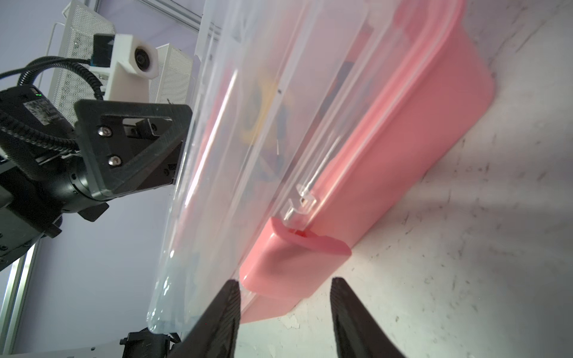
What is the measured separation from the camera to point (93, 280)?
0.594 m

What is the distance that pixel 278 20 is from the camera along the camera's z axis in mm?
59

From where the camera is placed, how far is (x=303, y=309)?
0.194 meters

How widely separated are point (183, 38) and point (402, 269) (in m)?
0.836

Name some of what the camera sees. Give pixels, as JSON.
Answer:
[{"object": "pink latch", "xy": [297, 263]}]

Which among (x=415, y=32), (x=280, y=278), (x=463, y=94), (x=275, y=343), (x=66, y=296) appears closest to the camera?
(x=415, y=32)

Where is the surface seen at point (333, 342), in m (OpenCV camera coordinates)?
(0.039, 0.121, 0.157)

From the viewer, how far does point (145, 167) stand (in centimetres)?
15.0

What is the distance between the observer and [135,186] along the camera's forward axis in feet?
0.507

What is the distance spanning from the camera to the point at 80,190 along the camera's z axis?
7.08 inches

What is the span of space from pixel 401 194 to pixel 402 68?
87mm

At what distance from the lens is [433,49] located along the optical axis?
2.41 inches

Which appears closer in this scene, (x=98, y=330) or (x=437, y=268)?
(x=437, y=268)

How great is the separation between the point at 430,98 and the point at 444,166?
0.051 meters

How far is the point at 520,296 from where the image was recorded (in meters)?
0.084

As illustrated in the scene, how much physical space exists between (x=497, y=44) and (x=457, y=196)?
0.076 metres

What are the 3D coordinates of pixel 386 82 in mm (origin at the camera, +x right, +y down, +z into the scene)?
(36, -31, 70)

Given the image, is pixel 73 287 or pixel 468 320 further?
pixel 73 287
